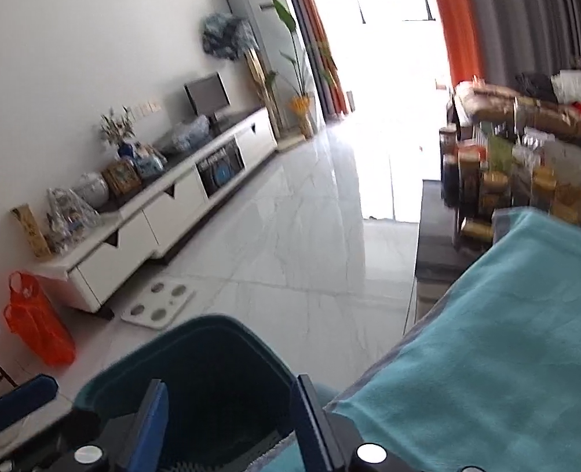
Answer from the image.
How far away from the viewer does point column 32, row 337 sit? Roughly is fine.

Approximately 115 cm.

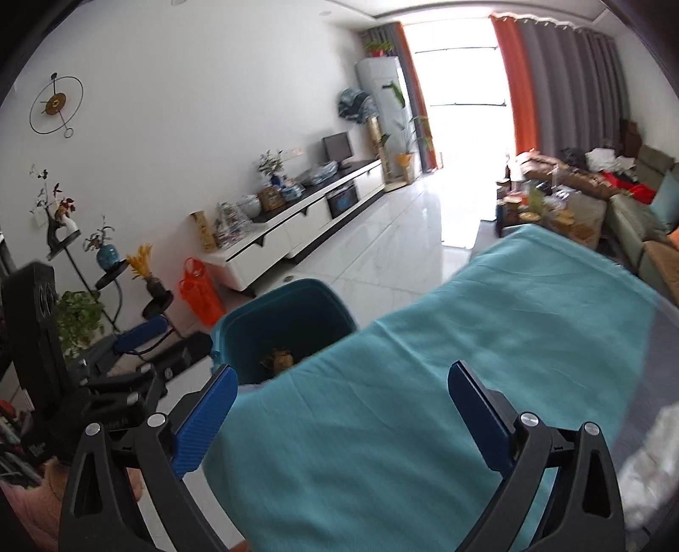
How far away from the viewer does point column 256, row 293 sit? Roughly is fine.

Approximately 170 cm.

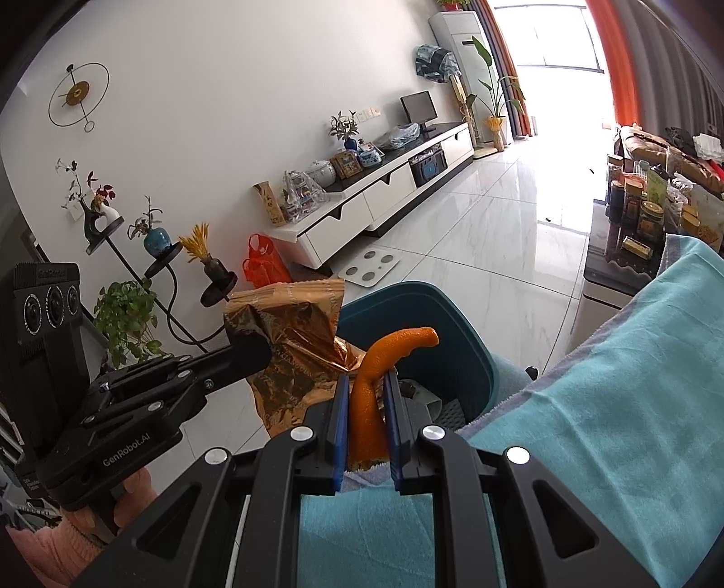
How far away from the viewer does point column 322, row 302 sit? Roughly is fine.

Approximately 16 cm.

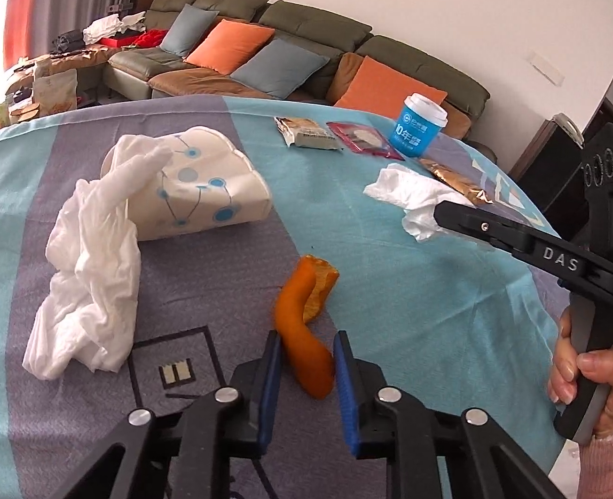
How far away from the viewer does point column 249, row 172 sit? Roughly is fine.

Approximately 15 cm.

